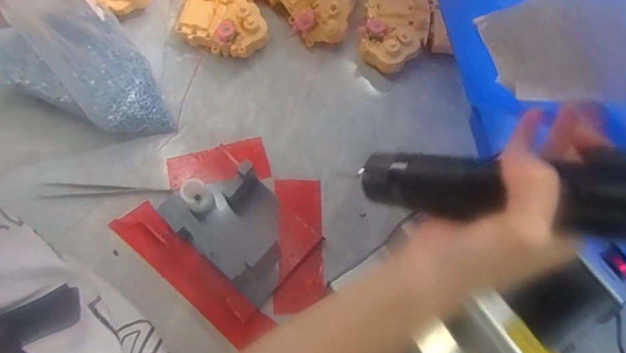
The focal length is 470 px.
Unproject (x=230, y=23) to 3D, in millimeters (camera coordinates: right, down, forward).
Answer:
(-87, -162, 495)

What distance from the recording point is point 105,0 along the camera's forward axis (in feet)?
1.678

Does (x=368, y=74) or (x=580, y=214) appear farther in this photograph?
(x=368, y=74)

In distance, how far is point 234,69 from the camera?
51.8 centimetres

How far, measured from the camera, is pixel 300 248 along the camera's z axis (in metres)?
0.447

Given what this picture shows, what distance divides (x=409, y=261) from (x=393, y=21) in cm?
32.8

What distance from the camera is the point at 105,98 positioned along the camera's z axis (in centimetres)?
45.9

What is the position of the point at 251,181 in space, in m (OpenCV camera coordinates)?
(-0.060, 0.005, 0.463)

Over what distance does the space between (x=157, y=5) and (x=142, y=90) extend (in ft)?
0.473

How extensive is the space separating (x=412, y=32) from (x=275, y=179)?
21.9 cm

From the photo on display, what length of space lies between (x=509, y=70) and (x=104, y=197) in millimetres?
383

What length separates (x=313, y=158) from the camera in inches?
19.12

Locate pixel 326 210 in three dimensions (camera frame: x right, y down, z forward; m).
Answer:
(0.013, 0.034, 0.467)

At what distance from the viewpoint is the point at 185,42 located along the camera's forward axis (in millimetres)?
523

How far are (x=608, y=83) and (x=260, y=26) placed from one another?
1.121 ft

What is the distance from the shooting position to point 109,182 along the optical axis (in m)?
0.469

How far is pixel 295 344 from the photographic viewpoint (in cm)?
30.0

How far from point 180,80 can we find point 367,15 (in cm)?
21.8

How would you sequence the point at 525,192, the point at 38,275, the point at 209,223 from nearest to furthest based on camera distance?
the point at 525,192 → the point at 38,275 → the point at 209,223

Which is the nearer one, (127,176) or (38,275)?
(38,275)

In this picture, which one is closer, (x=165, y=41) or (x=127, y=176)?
(x=127, y=176)

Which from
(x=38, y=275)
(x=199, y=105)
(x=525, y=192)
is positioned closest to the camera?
(x=525, y=192)

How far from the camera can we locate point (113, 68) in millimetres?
467
